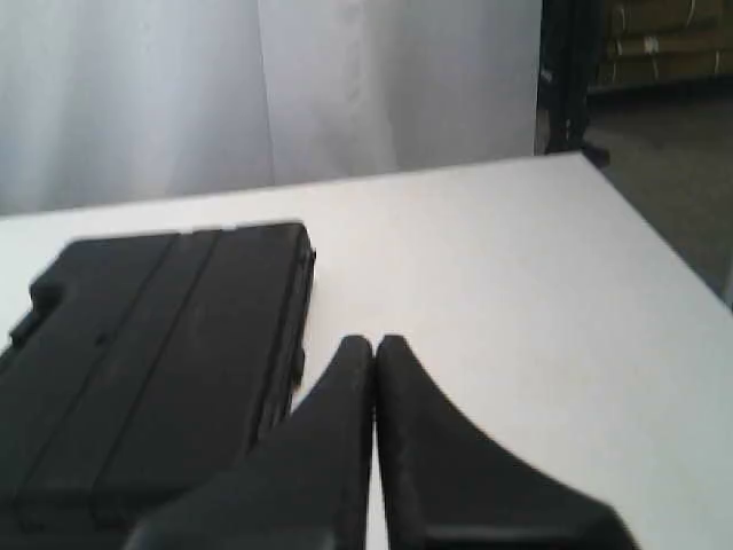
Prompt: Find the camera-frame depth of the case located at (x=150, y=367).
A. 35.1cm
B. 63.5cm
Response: A. 35.1cm

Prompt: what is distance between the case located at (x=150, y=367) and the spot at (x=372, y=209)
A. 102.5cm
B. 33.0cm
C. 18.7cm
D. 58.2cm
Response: B. 33.0cm

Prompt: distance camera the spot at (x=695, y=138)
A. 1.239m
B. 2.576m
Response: B. 2.576m

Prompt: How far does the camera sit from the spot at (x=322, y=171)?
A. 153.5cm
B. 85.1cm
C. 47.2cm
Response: B. 85.1cm

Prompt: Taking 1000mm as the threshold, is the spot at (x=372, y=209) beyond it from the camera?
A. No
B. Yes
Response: A. No

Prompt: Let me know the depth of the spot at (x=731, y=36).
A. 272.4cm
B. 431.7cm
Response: A. 272.4cm

